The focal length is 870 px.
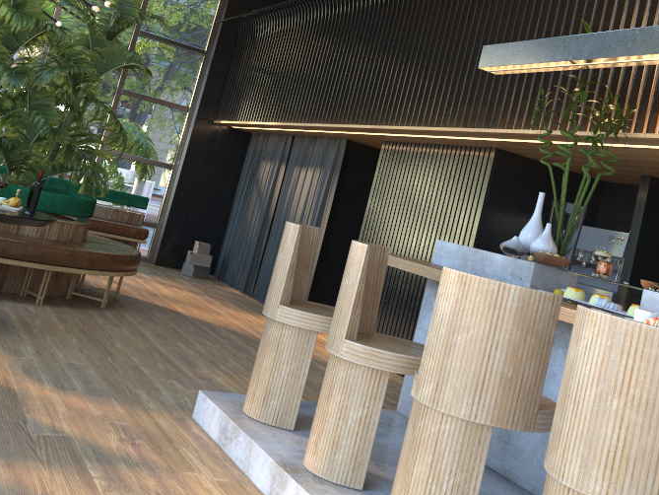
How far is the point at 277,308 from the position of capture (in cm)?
452

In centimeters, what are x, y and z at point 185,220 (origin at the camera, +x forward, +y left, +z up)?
(1238, 191, 39)

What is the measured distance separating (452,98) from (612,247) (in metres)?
1.72

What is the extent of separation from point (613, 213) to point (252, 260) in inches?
202

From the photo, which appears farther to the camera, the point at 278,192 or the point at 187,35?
the point at 187,35

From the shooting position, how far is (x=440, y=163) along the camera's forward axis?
774 centimetres

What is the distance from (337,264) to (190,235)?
3187 millimetres

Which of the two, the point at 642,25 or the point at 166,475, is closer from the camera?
the point at 166,475

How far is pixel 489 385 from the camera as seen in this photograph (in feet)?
9.94

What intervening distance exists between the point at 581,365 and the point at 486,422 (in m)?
0.65

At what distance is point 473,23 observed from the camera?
22.0 ft

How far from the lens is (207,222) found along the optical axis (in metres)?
12.5

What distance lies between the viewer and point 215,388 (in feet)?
19.0

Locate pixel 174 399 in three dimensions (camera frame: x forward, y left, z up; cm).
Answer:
(528, 84, -83)

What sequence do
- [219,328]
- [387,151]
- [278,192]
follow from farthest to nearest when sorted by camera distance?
[278,192], [387,151], [219,328]

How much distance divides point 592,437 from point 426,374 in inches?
34.9

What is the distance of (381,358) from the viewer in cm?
370

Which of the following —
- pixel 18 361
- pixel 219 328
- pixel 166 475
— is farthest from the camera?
pixel 219 328

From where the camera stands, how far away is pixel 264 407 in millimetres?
4538

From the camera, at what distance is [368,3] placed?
862cm

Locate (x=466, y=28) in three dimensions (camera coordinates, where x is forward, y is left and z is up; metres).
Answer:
(6.81, -1.07, 1.74)

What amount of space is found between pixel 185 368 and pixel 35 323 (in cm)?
120

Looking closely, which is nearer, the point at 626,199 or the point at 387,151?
the point at 626,199
